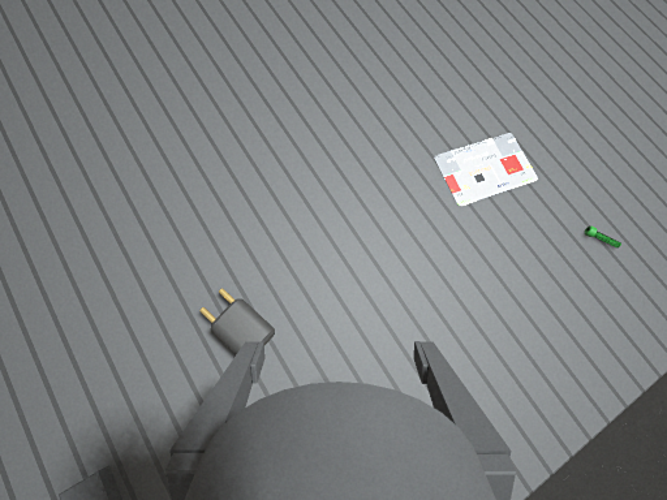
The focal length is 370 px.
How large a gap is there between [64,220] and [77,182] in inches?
1.34

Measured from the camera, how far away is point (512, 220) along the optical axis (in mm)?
331

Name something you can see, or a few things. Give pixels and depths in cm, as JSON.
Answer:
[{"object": "plug", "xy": [239, 324], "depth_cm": 26.3}, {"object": "card", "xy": [485, 168], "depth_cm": 34.4}, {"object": "bolt", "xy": [601, 236], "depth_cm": 32.5}]

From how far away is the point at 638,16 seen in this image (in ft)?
1.394

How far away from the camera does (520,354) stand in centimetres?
29.5

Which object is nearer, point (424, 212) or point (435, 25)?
point (424, 212)

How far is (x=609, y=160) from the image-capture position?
36.0 cm

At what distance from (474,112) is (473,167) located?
62 millimetres

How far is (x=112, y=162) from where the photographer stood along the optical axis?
0.314 m

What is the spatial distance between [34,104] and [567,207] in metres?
0.486

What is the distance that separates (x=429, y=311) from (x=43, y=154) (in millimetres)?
348

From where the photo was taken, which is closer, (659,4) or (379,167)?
(379,167)

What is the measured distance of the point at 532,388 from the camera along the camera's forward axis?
0.288m

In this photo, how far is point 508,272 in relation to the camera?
1.034 feet

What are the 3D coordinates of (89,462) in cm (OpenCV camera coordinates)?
(-16.4, 14.3, 24.8)

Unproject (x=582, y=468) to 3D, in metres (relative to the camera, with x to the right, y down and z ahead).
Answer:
(0.758, 0.663, 1.121)

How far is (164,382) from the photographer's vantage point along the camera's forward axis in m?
0.266

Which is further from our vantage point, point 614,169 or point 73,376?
point 614,169
